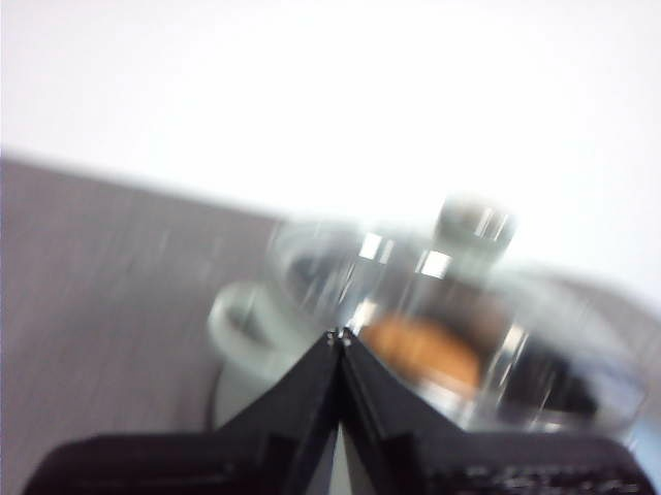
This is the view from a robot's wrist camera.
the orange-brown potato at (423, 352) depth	343 millimeters.
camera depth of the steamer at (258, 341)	247 millimeters.
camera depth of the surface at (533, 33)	760 millimeters.
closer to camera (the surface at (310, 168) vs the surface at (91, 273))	The surface at (91, 273).
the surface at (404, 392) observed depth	92 millimeters.
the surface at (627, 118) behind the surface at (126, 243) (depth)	312 millimeters.
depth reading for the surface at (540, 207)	919 millimeters.
